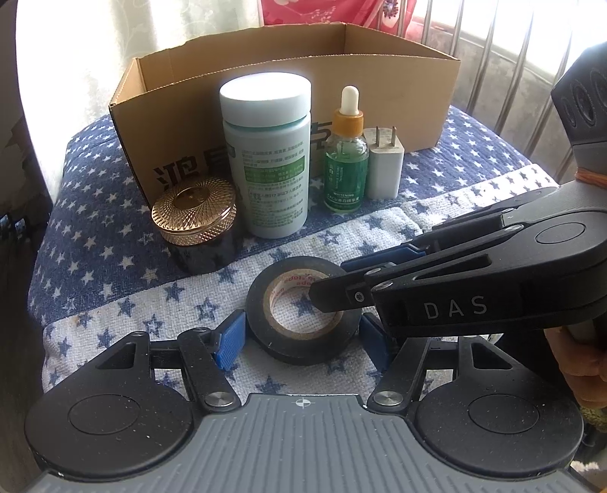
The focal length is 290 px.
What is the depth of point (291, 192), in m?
0.177
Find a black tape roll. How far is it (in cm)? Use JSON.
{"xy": [310, 348], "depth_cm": 14.2}
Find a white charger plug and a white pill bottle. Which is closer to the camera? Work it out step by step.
White charger plug: at (386, 151), depth: about 20.0 cm
White pill bottle: at (264, 108), depth: about 12.8 cm
Comparison: 12.8 < 20.0
Answer: white pill bottle
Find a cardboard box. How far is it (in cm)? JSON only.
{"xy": [165, 112], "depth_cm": 14.5}
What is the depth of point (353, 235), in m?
0.204
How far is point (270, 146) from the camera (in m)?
0.145
